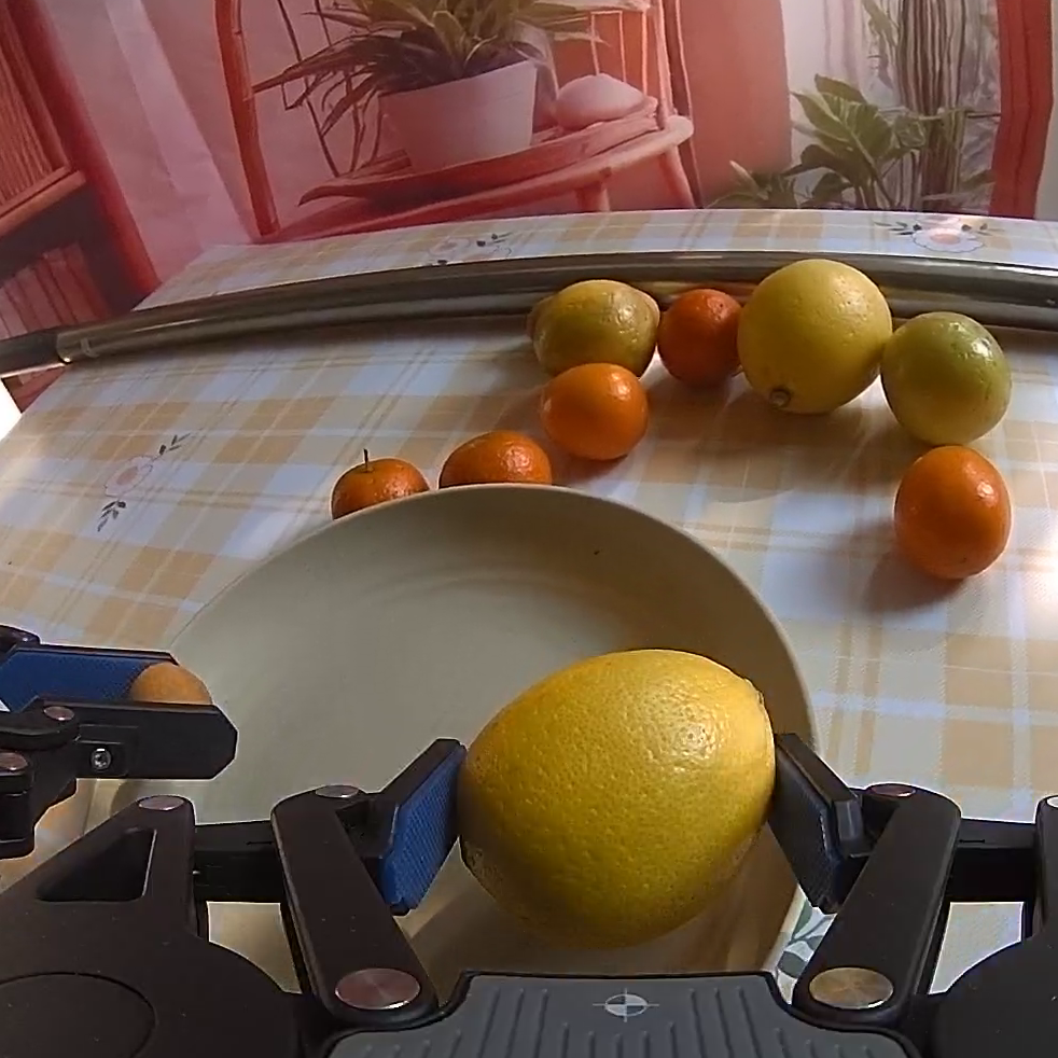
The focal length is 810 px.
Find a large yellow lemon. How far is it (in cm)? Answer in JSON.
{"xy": [618, 793], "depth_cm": 11.2}
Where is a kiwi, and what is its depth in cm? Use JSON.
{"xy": [169, 685], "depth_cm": 18.4}
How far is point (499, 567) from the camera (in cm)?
24.7
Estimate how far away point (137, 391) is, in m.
0.419
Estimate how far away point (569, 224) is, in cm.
46.8
